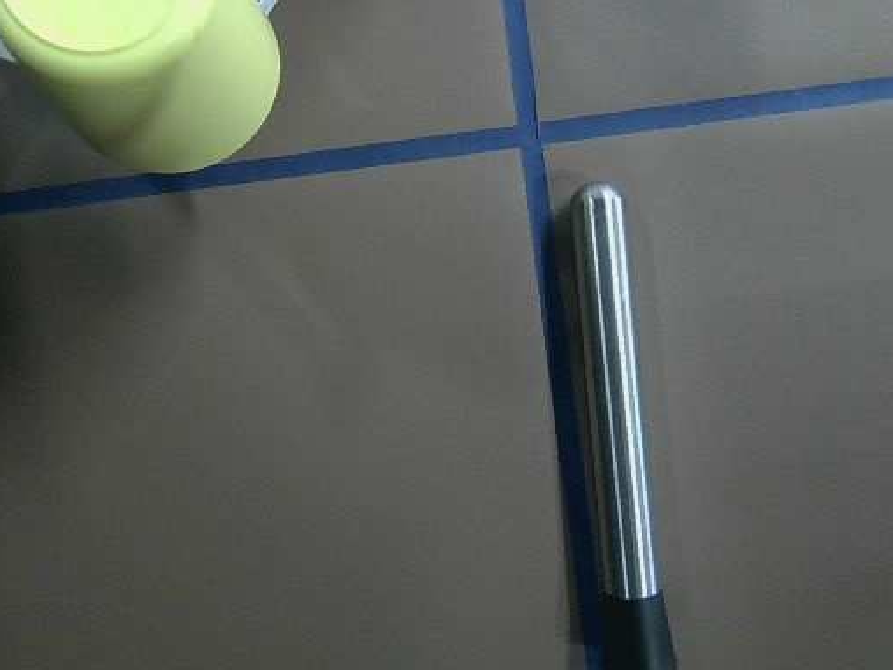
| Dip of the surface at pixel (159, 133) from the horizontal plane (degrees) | 78° |
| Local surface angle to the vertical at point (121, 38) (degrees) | 80° |
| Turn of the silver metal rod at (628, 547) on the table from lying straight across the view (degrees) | 85° |
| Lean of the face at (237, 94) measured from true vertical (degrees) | 7° |
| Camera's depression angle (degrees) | 83° |
